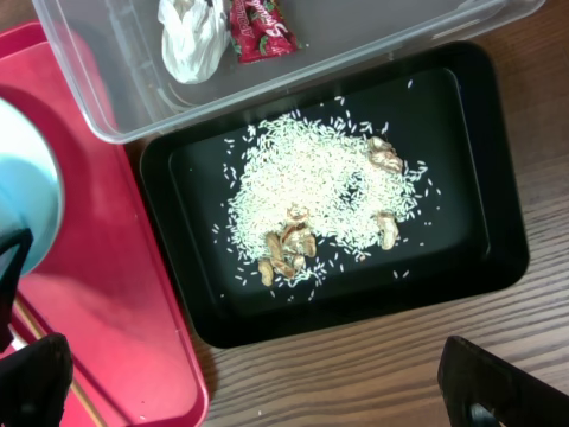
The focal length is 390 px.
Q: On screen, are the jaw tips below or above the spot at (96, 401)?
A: Above.
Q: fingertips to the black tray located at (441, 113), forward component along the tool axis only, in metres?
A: 0.241 m.
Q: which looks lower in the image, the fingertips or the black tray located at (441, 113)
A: The fingertips.
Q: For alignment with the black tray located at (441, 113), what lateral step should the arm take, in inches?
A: Right by 5.8 in.
